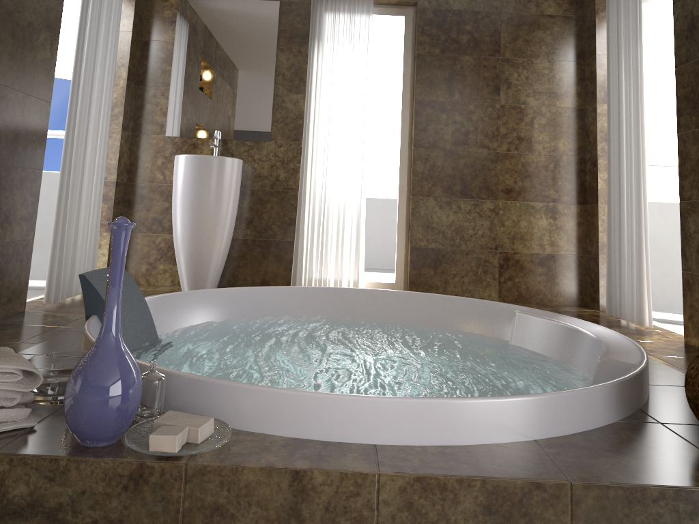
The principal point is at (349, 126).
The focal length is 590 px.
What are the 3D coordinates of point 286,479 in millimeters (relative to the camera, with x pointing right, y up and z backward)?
(-109, -610, -1019)

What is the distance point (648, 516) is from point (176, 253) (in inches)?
131

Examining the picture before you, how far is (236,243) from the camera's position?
422 centimetres

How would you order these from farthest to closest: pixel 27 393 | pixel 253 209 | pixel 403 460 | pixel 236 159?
1. pixel 253 209
2. pixel 236 159
3. pixel 27 393
4. pixel 403 460

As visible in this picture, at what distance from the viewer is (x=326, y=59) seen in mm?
4383

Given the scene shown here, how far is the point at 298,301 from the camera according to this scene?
277 centimetres

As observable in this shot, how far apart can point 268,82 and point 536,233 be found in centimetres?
224

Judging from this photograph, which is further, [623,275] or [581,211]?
[581,211]

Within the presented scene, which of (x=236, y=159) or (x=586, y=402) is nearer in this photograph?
(x=586, y=402)

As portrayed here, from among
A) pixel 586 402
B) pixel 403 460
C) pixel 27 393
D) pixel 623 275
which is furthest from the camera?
pixel 623 275

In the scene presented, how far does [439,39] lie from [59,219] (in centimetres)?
283

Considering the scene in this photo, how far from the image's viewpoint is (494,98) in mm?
4391

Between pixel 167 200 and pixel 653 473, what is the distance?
12.1 feet

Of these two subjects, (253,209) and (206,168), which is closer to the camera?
(206,168)

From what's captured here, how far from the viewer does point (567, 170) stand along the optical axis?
4.32 metres

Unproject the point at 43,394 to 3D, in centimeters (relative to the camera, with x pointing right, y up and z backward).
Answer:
(-66, -58, -128)

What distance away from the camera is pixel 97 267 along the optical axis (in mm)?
3991

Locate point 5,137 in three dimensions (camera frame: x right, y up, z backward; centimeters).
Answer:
(-160, -5, -274)

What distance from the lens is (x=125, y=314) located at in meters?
1.99

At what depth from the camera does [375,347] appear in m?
2.18

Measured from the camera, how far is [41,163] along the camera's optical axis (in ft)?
10.1

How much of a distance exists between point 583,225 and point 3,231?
3642 millimetres

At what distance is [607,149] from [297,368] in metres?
3.10
